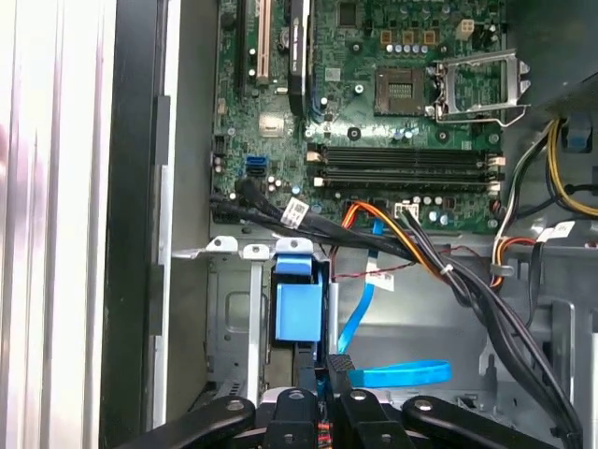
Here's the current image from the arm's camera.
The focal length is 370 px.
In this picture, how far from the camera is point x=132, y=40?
Point x=132, y=40 is at a depth of 162 mm.

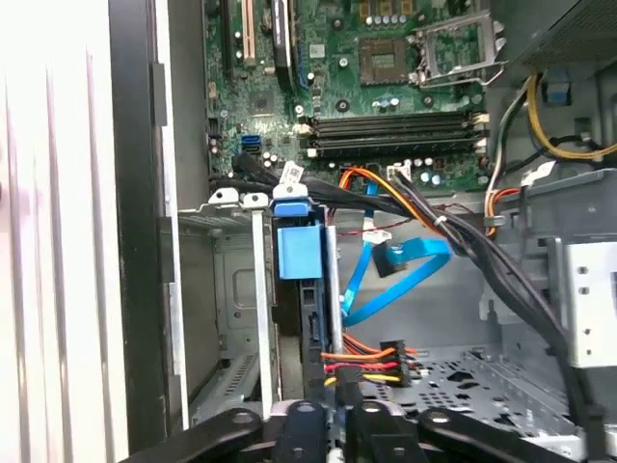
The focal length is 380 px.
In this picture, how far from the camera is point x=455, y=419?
Point x=455, y=419 is at a depth of 107 mm.

